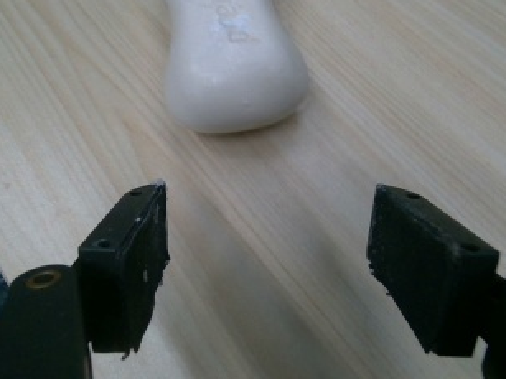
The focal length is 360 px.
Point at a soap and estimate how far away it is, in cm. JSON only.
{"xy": [234, 58], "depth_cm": 11.5}
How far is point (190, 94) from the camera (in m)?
0.117
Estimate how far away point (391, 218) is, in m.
0.088
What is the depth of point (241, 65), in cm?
11.5
